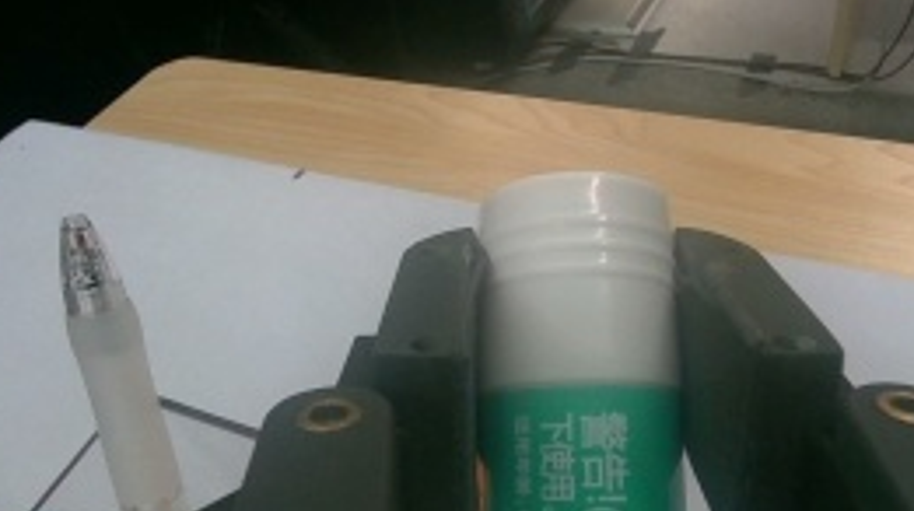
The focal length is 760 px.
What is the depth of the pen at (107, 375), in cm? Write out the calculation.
True size ~ 1.0 cm
Edge pixels: (86, 382), (146, 364)
Apparent size = sqrt((146 - 86)**2 + (382 - 364)**2) = 63 px
Depth = focal length * true size / apparent size = 760 * 1.0 / 63 = 12.1 cm
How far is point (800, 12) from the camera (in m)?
1.637
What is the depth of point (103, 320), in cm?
12.9
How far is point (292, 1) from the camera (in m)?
1.317
